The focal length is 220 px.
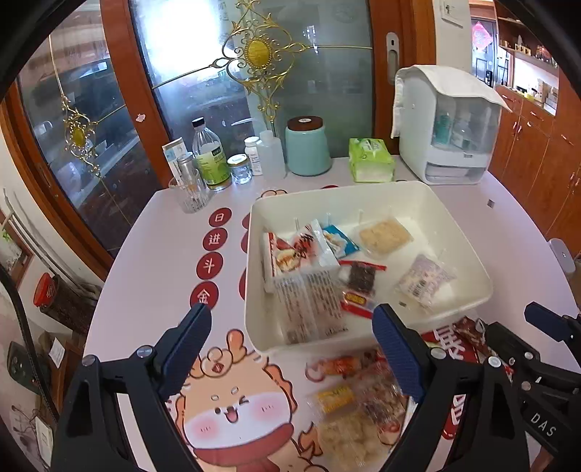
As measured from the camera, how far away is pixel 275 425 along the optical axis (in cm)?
21.0

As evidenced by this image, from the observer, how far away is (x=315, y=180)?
0.525 m

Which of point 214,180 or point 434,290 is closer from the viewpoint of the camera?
point 434,290

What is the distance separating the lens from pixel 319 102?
0.505 meters

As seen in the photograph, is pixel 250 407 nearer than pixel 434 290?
Yes

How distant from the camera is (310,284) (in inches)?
11.24

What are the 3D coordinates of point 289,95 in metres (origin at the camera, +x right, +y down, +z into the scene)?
(0.000, -0.391, 0.485)

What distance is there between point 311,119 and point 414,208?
310 mm

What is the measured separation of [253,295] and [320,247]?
0.132 m

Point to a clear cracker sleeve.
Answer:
(308,308)

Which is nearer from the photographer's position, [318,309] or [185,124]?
[318,309]

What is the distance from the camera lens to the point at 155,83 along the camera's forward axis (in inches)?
15.64

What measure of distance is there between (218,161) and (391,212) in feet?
1.343

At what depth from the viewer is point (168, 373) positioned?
0.061m

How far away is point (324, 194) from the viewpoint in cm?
35.5

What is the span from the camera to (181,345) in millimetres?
74

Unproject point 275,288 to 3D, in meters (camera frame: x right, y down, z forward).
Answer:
(-0.018, 0.056, 0.291)

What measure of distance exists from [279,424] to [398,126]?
0.663 metres
